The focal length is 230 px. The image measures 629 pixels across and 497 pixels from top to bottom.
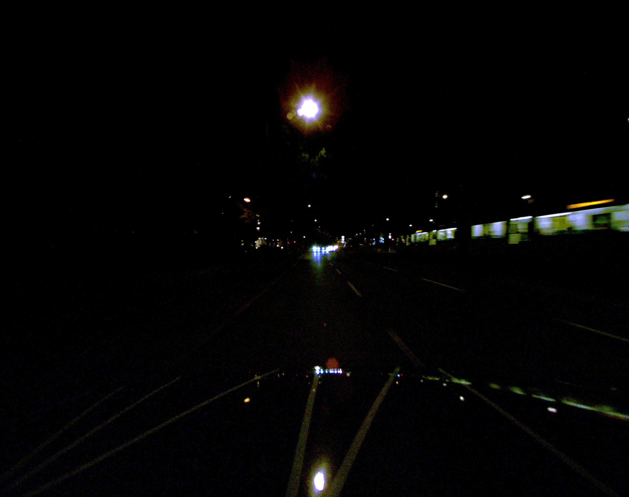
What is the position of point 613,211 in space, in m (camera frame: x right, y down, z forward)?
(14.44, -1.75, 10.78)

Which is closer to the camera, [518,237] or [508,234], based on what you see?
[518,237]

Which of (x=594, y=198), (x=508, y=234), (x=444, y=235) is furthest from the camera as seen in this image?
(x=444, y=235)

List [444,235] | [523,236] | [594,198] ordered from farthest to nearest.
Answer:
[444,235] > [523,236] > [594,198]

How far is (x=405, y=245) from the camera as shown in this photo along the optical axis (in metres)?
33.3

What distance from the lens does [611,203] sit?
30.4 feet

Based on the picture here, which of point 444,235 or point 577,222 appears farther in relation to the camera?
point 444,235

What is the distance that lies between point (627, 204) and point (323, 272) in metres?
13.5

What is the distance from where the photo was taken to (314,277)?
13.0 metres

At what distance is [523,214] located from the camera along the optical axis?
1344 centimetres

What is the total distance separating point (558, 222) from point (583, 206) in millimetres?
4468

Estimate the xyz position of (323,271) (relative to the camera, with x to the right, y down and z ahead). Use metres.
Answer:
(0.77, 1.62, 15.94)

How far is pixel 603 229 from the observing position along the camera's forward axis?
33.1ft

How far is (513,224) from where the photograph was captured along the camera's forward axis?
14.1m

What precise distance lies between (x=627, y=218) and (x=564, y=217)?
488 centimetres

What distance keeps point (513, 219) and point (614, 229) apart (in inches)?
200

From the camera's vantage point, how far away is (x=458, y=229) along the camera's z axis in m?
19.9

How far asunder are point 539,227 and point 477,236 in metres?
5.39

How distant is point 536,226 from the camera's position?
12530 millimetres

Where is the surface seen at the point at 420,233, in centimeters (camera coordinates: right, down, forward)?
(1318, -182, 2813)

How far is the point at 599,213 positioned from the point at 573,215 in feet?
2.96

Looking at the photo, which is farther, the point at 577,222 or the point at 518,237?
the point at 518,237

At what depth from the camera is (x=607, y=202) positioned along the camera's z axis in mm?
9346
